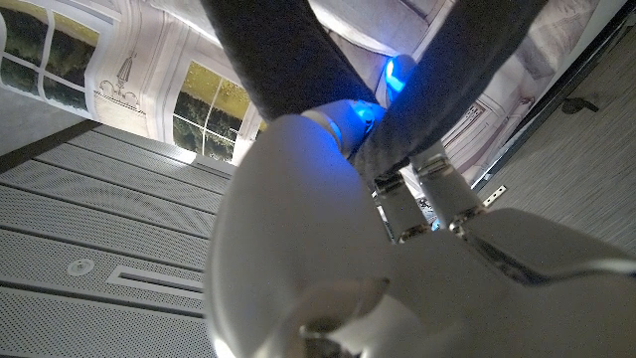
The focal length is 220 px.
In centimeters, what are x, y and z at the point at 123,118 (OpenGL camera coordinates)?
(-49.3, 16.5, -55.7)

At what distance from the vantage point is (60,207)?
40.89 inches

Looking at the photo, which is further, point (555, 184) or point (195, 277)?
point (555, 184)

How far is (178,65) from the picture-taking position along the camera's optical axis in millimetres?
524

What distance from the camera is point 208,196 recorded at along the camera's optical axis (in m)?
1.507

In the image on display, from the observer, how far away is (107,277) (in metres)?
0.920

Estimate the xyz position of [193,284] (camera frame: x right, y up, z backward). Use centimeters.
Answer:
(-60.0, -41.7, -105.3)

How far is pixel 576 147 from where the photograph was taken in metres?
1.215

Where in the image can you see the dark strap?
(288, 60)

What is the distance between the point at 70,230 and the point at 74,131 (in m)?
0.773

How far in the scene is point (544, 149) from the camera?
136.2cm

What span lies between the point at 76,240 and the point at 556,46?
69.74 inches

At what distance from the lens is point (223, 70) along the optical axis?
1.776ft

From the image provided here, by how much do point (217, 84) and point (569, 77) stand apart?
195.5 centimetres

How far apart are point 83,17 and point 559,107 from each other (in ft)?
7.090

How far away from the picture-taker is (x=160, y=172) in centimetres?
148.4

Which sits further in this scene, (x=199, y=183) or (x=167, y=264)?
(x=199, y=183)

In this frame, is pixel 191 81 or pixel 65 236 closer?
pixel 191 81
